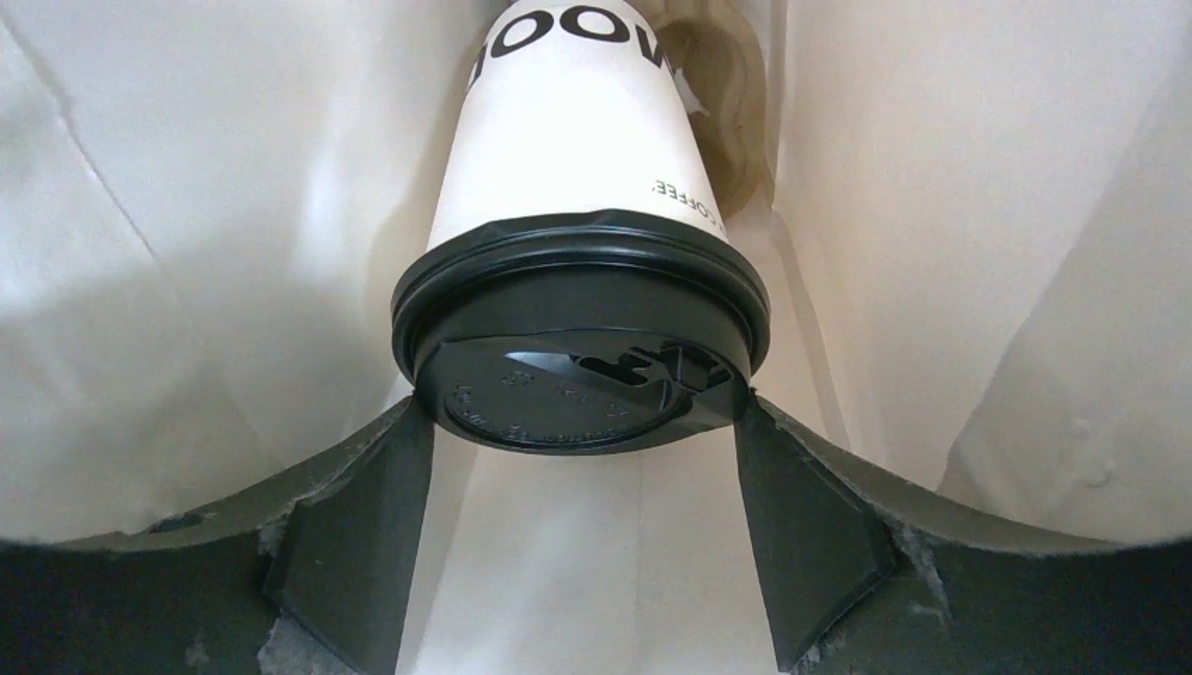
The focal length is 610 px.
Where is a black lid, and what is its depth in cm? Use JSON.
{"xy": [581, 319], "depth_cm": 11.1}
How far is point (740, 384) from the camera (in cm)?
12.9
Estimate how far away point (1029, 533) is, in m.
0.07
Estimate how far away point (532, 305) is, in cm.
11.4
